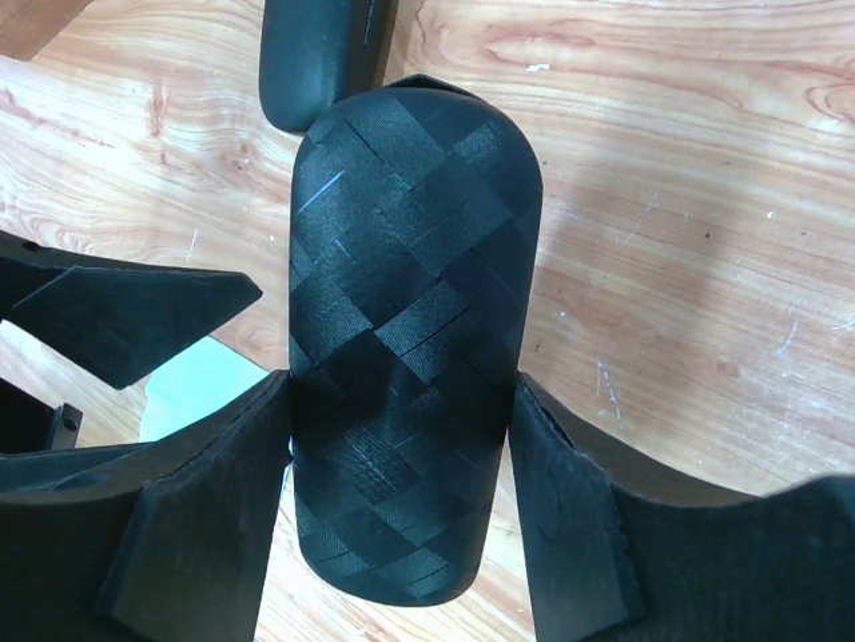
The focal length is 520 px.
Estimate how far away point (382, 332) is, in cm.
12.2
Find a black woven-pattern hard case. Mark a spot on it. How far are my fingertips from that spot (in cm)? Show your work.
Where the fingertips would meet: at (400, 386), depth ≈ 14.9 cm
Black woven-pattern hard case: at (417, 197), depth ≈ 11.3 cm
Forward = object depth − fingertip depth = 11.3 − 14.9 = -3.6 cm
Right of the fingertips ≈ 0.5 cm
Down from the fingertips ≈ -4.6 cm
Total distance = √(forward² + right² + down²) = √((-3.6)² + 0.5² + (-4.6)²) = 5.9 cm
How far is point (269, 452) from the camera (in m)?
0.12
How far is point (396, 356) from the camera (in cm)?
12.3
